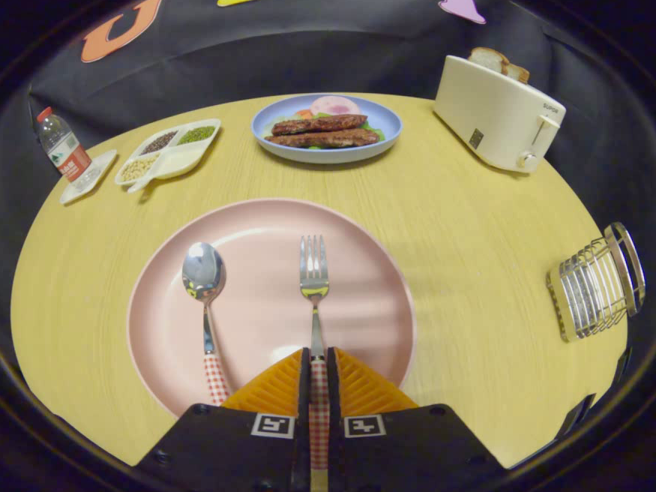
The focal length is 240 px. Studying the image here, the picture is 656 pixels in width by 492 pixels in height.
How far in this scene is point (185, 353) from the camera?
0.431 ft

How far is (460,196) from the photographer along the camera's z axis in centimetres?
24.7

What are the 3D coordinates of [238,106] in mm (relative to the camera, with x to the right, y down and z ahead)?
(-187, -338, 400)

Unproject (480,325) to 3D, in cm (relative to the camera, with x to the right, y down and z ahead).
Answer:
(12.4, 7.3, 15.7)

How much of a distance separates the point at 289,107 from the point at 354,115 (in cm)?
12.5

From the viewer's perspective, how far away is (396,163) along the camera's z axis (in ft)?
0.902

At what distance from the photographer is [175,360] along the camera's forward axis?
12.6 cm

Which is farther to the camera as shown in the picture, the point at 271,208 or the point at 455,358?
the point at 271,208

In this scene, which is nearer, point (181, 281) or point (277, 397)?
point (277, 397)

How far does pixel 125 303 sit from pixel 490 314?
32.1 centimetres

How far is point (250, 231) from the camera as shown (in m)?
0.194

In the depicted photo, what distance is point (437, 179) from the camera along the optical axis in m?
0.262

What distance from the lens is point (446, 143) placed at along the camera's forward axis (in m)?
0.325

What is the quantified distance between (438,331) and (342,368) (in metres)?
0.087

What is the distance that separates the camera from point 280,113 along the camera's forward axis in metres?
0.321

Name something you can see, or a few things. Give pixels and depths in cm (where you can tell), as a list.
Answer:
- wire cutlery holder (594, 283)
- spoon (204, 287): 15.7 cm
- pink plate (358, 235): 17.7 cm
- fork (315, 272): 17.4 cm
- worktop (478, 220): 22.5 cm

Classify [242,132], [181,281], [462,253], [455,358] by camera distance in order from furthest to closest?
1. [242,132]
2. [462,253]
3. [181,281]
4. [455,358]

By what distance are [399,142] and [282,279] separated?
0.280 metres
